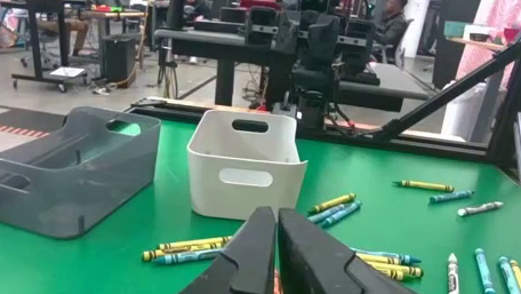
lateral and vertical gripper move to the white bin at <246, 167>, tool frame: 8 mm left and 90 mm down.
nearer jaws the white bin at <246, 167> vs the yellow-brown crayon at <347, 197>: The white bin.
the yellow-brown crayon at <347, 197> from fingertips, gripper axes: 131 mm right, 165 mm down and 359 mm forward.
